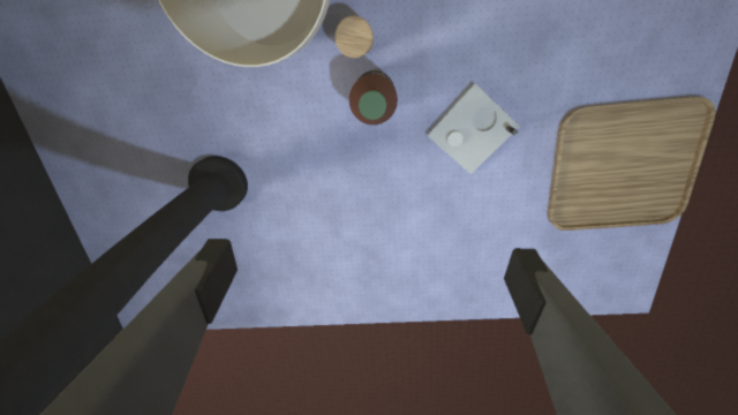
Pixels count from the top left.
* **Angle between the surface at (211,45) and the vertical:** 6°
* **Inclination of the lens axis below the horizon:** 65°
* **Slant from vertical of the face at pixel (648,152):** 90°
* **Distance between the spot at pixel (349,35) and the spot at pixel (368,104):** 4 inches
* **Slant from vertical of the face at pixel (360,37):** 90°
